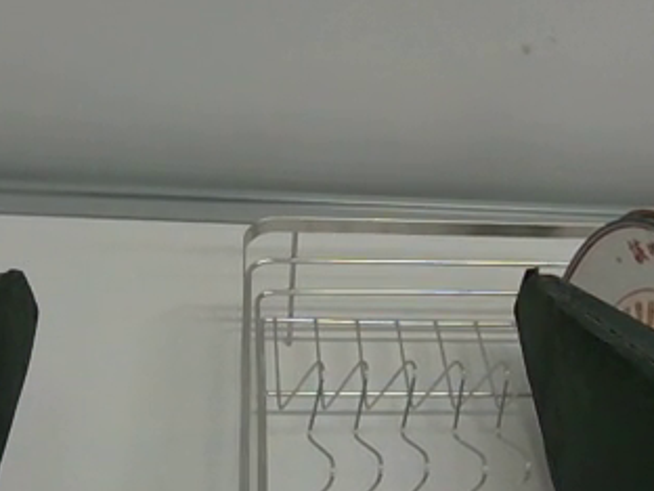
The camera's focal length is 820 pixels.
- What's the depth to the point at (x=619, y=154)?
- Its depth is about 76.0 cm.
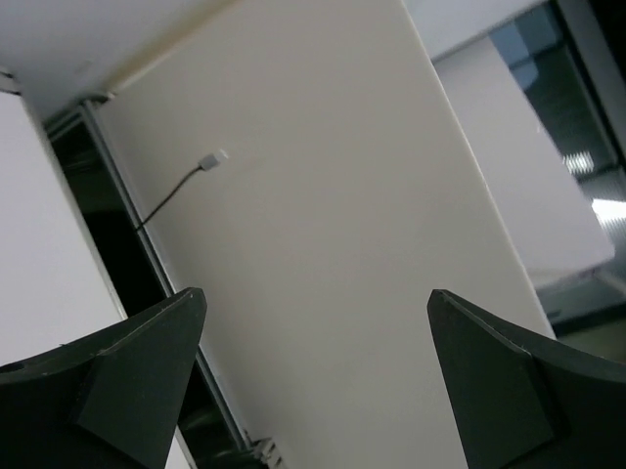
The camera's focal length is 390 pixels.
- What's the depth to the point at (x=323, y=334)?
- Its depth is about 71.7 cm.
